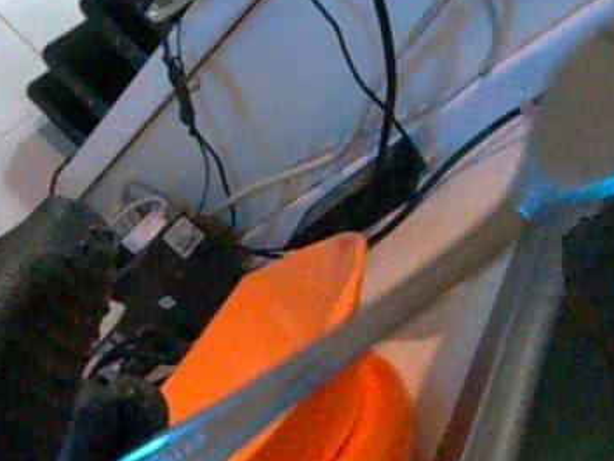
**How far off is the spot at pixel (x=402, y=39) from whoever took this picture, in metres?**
0.503 metres

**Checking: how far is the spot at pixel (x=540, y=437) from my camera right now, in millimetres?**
272 millimetres

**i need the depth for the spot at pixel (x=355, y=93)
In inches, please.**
22.0 inches

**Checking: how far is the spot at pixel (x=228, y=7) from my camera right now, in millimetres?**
558 millimetres

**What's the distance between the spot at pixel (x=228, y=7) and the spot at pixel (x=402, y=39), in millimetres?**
150 millimetres

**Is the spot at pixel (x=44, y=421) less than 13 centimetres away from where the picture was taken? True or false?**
True

